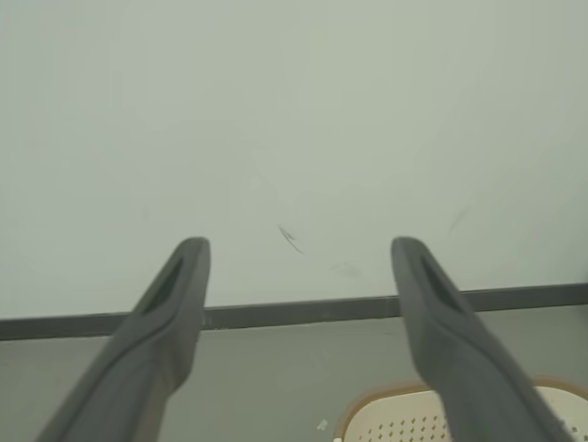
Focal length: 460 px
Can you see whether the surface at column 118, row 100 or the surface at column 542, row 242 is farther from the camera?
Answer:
The surface at column 542, row 242
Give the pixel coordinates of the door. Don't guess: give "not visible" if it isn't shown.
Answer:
not visible
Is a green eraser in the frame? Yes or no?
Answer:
No
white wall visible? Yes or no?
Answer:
Yes
